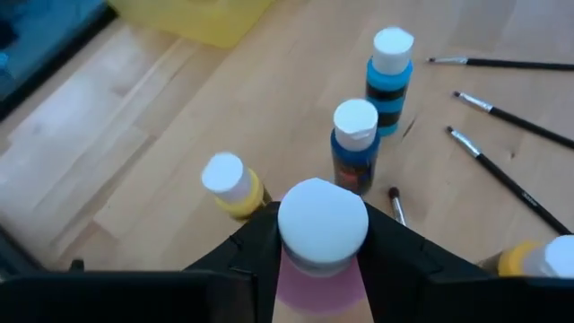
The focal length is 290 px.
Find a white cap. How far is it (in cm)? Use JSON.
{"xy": [393, 40], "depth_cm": 20.0}
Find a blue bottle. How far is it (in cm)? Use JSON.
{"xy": [389, 65], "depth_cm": 20.5}
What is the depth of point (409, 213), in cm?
24.3
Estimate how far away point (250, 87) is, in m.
0.340
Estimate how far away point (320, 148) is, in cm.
28.6
